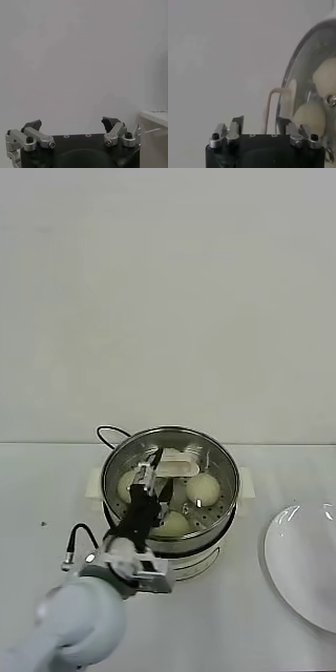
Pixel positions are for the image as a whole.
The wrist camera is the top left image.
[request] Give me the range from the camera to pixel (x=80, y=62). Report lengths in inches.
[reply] In this image, the depth of pixel (x=80, y=62) is roughly 18.7 inches.
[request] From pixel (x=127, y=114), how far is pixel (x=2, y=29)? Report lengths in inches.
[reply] Going straight from pixel (x=127, y=114) to pixel (x=2, y=29) covers 18.7 inches.
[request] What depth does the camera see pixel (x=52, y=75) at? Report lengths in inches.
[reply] Looking through the camera, pixel (x=52, y=75) is about 18.1 inches away.
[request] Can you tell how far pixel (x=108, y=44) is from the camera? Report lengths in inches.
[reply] The distance from the camera to pixel (x=108, y=44) is 19.4 inches.
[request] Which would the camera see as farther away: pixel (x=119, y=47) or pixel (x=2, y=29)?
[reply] Comparing how far pixel (x=119, y=47) and pixel (x=2, y=29) are from the camera, the farther is pixel (x=119, y=47).
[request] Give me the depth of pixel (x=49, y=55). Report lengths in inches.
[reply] The estimated depth of pixel (x=49, y=55) from the camera is 17.9 inches.
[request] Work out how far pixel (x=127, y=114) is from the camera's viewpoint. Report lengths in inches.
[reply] The estimated depth of pixel (x=127, y=114) from the camera is 20.1 inches.
